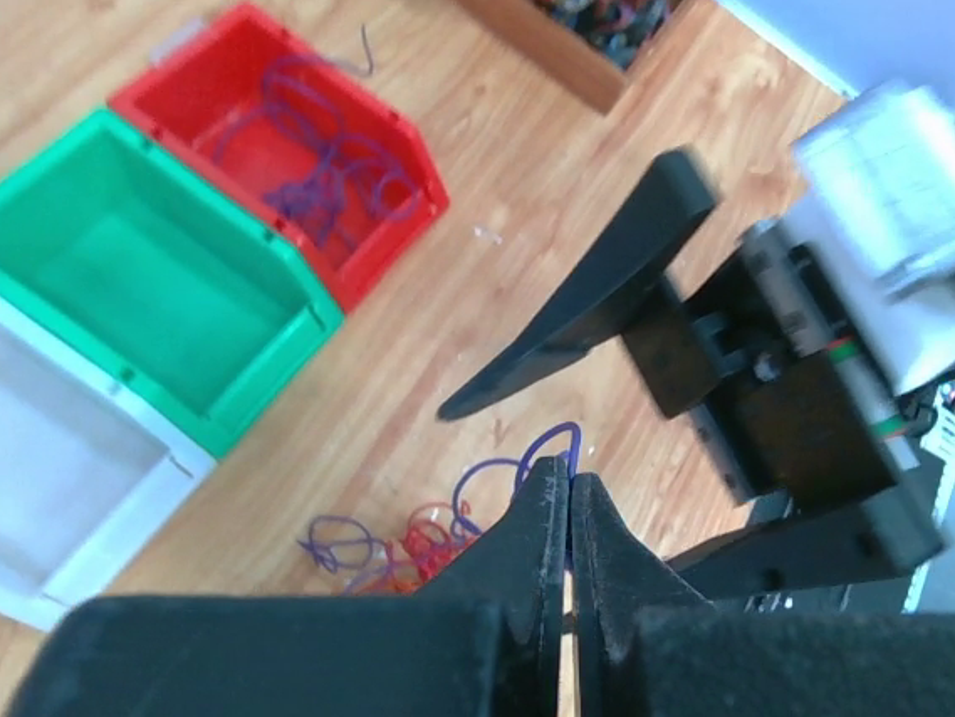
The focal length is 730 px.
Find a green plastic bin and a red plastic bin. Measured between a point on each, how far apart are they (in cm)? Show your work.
Green plastic bin: pixel (101, 239), depth ≈ 47.5 cm
Red plastic bin: pixel (195, 104), depth ≈ 48.5 cm
Offset across the image ≈ 10.9 cm
Depth offset = 48.5 - 47.5 = 1.0 cm
Distance = √(offset across the image² + depth offset²) = √(10.9² + 1.0²) = 10.9 cm
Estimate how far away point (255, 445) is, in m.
0.474
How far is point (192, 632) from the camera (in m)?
0.034
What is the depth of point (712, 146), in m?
0.671
